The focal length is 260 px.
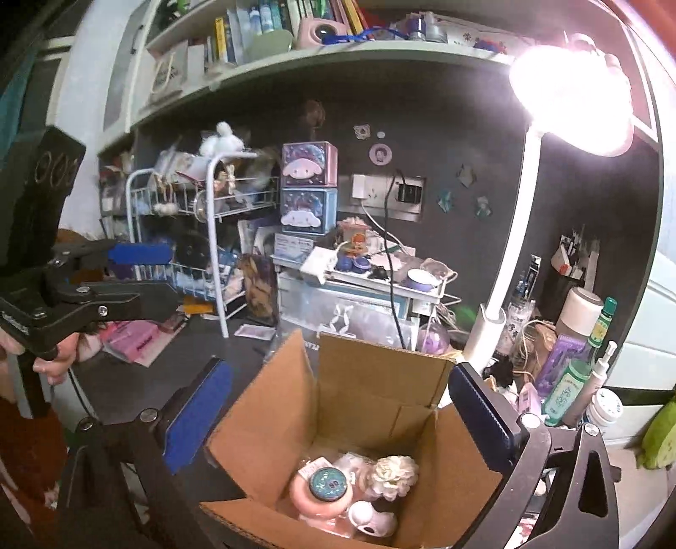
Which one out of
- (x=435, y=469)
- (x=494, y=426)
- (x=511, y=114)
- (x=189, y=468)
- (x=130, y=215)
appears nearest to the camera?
(x=494, y=426)

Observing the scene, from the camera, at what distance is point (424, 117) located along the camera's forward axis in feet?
1.441

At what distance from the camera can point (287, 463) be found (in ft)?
0.722

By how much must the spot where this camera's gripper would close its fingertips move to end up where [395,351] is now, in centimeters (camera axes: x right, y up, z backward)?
(5.0, -2.0, -9.2)

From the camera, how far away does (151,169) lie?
51.9 centimetres

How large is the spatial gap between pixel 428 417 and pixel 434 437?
1.14 inches

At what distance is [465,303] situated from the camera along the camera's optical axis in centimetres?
56.5

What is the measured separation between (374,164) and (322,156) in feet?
0.491

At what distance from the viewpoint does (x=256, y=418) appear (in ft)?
0.552

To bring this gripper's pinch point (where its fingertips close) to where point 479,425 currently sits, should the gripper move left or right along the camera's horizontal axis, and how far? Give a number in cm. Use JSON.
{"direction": "right", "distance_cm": 4.9}

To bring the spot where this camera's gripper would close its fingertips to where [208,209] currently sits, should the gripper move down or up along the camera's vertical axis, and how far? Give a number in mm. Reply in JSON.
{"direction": "up", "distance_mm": 170}

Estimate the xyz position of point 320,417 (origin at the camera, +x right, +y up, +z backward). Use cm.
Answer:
(-1.9, -15.4, -28.4)

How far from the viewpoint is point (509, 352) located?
448mm

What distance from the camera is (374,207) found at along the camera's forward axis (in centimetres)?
55.7

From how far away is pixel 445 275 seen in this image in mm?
434

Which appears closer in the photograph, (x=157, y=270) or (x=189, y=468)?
(x=189, y=468)

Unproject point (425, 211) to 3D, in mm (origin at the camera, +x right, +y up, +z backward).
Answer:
(190, 164, -524)

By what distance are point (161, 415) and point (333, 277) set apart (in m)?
0.393

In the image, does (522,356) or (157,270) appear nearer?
(522,356)

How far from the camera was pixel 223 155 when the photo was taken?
38.5 cm

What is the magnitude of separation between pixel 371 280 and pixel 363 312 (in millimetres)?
55

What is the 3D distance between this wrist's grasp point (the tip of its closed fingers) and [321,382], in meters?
0.148

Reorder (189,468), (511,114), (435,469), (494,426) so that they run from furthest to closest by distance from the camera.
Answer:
(511,114)
(189,468)
(435,469)
(494,426)

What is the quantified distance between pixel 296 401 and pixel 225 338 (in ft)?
1.084

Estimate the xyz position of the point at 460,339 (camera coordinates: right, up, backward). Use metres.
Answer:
(0.259, -0.109, -0.495)

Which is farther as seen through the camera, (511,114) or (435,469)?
(511,114)

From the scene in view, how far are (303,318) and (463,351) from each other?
31.5cm
